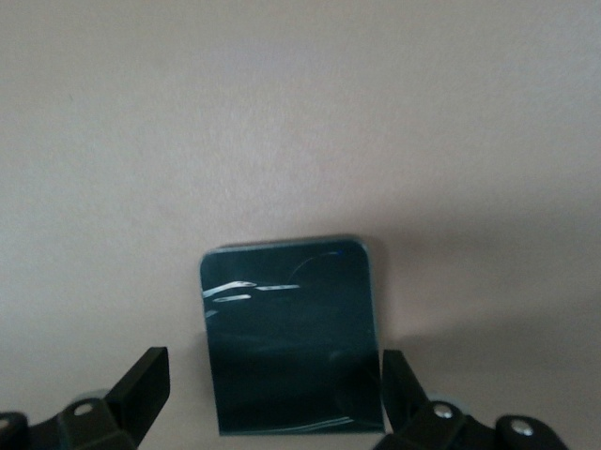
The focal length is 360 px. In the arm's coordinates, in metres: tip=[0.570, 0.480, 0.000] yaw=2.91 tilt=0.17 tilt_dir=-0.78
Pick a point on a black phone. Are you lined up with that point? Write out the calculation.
Black phone: at (290, 337)
Going straight down, the gripper lands at: (278, 358)
Offset right in the picture ≈ 0.006 m
Offset up in the picture ≈ 0.011 m
Picture right, in the arm's axes = (cos(yaw), sin(yaw)) = (cos(2.91), sin(2.91)) = (-0.973, 0.230)
Picture up, in the arm's axes = (-sin(yaw), cos(yaw)) = (-0.230, -0.973)
Move = offset right × picture right + offset up × picture up = 0.006 × (-0.973, 0.230) + 0.011 × (-0.230, -0.973) = (-0.008, -0.009) m
New position = tip + move = (0.570, 0.480) + (-0.008, -0.009) = (0.562, 0.471) m
Length of the move = √((-0.008)² + (-0.009)²) = 0.012 m
Lined up (within 0.02 m)? 0.012 < 0.02, so yes
